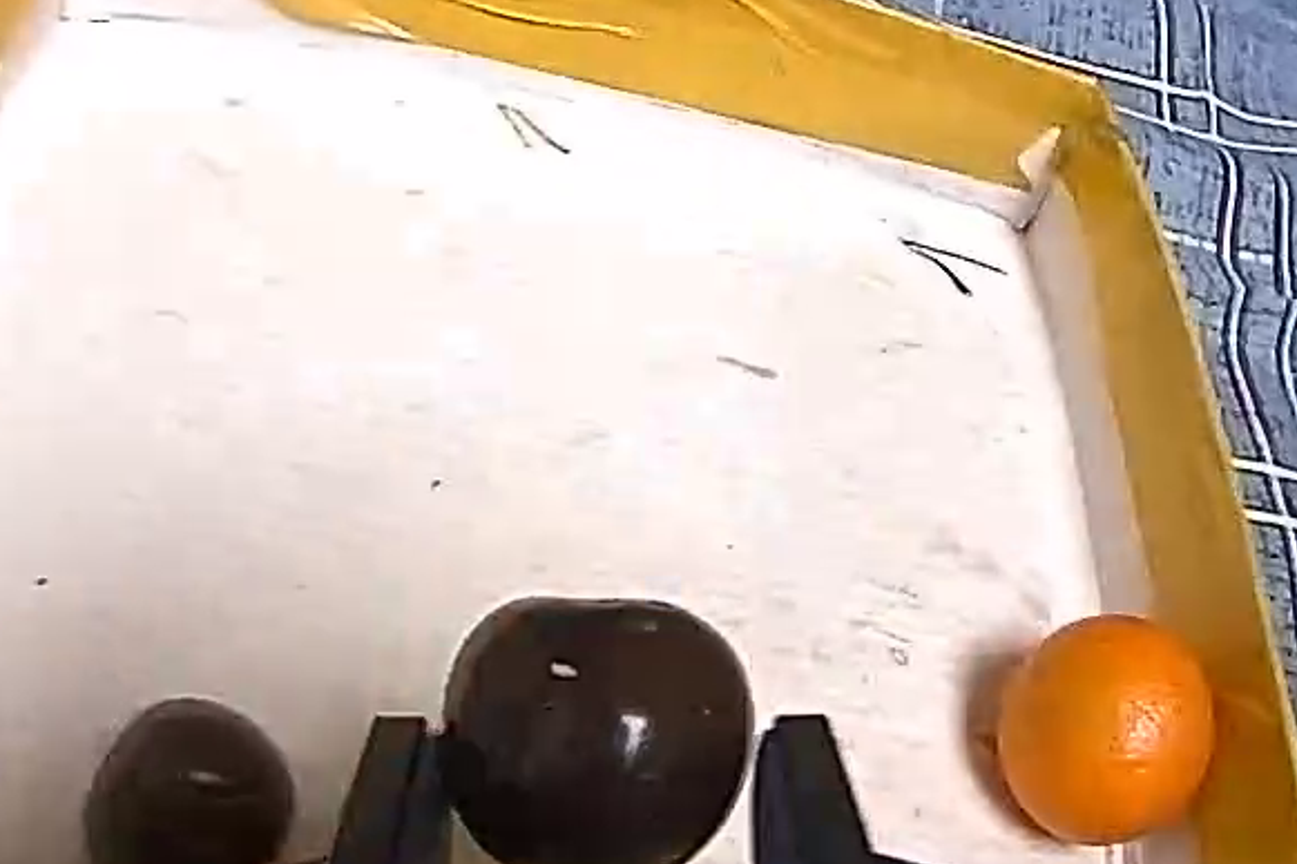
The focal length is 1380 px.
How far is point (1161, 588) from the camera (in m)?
0.22
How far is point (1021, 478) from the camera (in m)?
0.25
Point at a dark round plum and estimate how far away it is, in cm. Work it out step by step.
Location: (603, 726)
Edge pixels: (445, 740), (749, 748)
Apparent size = sqrt((749 - 445)^2 + (748 - 740)^2) = 304 px
Real size: about 2.7 cm
Depth = focal length * real size / apparent size = 1380 * 2.7 / 304 = 12.3 cm
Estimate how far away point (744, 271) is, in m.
0.27
